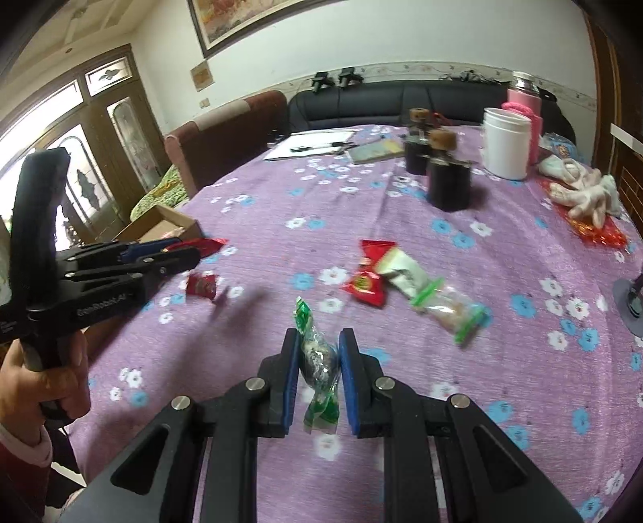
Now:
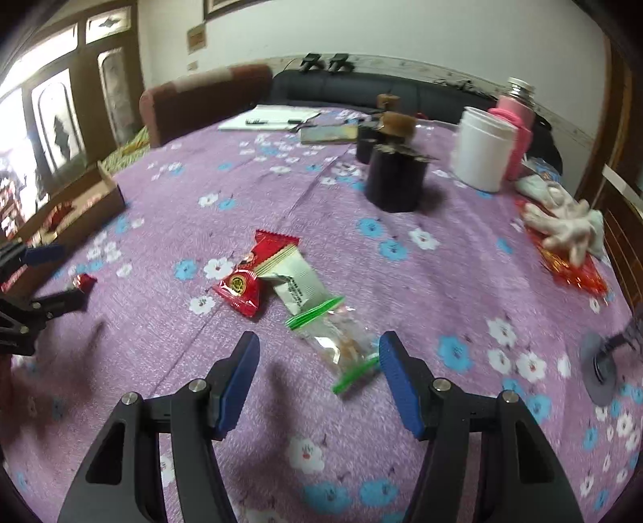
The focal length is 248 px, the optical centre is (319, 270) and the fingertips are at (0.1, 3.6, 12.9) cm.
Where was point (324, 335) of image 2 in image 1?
[441, 304]
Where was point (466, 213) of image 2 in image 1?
[507, 202]
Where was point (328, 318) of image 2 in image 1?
[438, 293]
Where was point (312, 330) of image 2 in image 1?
[431, 303]
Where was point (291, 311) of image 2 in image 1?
[409, 295]
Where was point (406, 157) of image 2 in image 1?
[457, 167]
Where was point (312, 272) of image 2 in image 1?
[417, 264]
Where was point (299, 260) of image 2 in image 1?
[406, 257]
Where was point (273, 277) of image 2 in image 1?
[391, 272]
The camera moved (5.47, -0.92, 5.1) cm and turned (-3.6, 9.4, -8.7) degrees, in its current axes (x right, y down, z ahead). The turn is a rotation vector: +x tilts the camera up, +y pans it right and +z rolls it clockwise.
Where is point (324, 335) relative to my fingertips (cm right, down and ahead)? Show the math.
Match in image 1: (441, 304)
Lens distortion: too large to triangulate
Depth ≈ 13.0 cm
Right of the camera = (x − centre x) × depth / focal length = (324 − 319) × 13.0 / 248 = 0.3 cm
Down from the camera = (y − centre y) × depth / focal length = (335 − 270) × 13.0 / 248 = 3.4 cm
Offset = (right, down, depth) − fingertips = (0.3, 3.4, 13.0) − (0.1, 3.6, 12.9) = (0.2, -0.2, 0.1) cm
Between the fingers? yes
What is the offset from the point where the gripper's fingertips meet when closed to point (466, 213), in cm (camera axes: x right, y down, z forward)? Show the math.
Match in image 1: (507, 202)
Lens distortion: too large to triangulate
Depth ≈ 22.1 cm
Right of the camera ≈ 15.3 cm
Down from the camera ≈ -6.0 cm
Offset = (right, down, depth) − fingertips = (15.3, -6.0, 22.1) − (0.1, 3.6, 12.9) = (15.2, -9.6, 9.2) cm
Between the fingers? no
